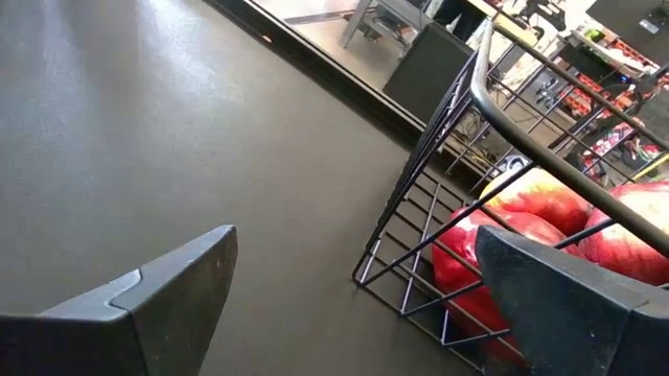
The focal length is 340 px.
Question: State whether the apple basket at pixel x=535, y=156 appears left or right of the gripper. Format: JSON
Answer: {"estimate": "right"}

